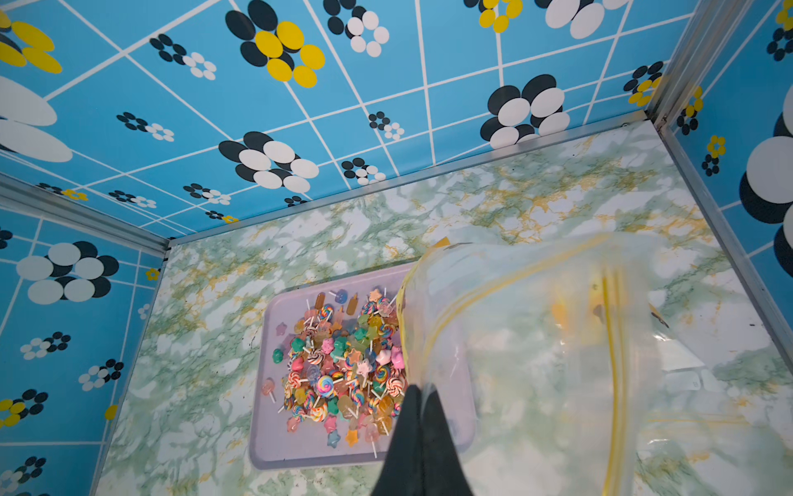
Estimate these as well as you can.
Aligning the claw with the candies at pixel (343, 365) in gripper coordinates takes 11 cm to the left and 26 cm down.
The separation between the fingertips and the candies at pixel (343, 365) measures 37 cm.
